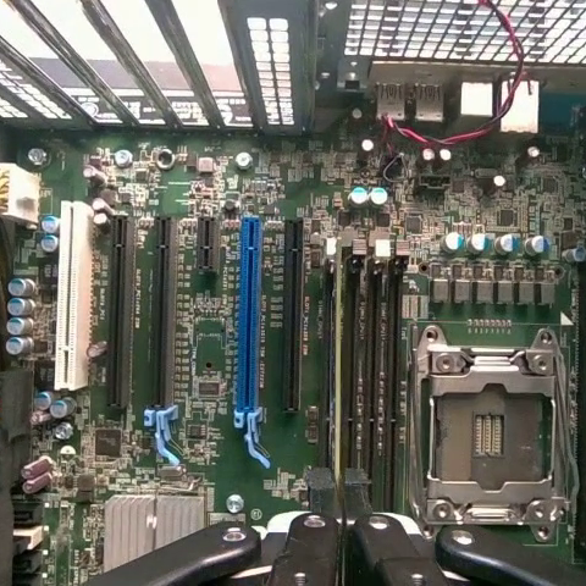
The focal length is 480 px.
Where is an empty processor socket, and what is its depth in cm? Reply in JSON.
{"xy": [491, 427], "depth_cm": 23.0}
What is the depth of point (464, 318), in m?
0.23
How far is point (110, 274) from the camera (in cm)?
22.4
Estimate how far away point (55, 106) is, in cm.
20.8
